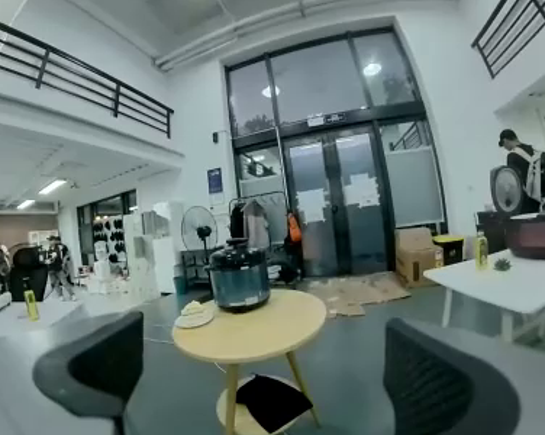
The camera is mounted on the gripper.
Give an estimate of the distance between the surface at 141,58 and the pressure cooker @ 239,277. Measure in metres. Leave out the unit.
4.87
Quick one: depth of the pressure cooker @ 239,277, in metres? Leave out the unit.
0.83
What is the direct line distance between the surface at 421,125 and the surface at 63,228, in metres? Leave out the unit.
9.27
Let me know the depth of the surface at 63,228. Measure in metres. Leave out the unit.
5.04
